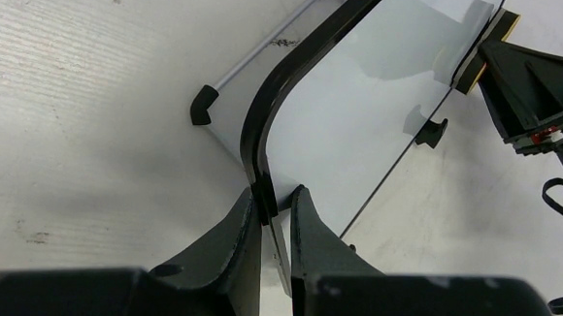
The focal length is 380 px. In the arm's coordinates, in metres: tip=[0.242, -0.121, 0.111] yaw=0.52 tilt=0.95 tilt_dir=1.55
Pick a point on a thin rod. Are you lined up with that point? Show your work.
Thin rod: pixel (260, 47)
Spot straight below the gripper: (185, 163)
Gap right in the image ≈ 0.054 m
Gap up in the image ≈ 0.076 m
Image right, in the arm's axes = (cos(yaw), sin(yaw)) = (cos(0.52), sin(0.52)) = (0.868, 0.497)
Image up, in the arm's axes = (-sin(yaw), cos(yaw)) = (-0.497, 0.868)
Move = gap right × image right + gap up × image up = 0.054 × (0.868, 0.497) + 0.076 × (-0.497, 0.868) = (0.009, 0.093) m
Target = tip + move = (0.242, -0.121) + (0.009, 0.093) = (0.251, -0.028) m
Length of the move = √(0.009² + 0.093²) = 0.093 m
Lined up (within 0.02 m)? 0.093 ≥ 0.02, so no
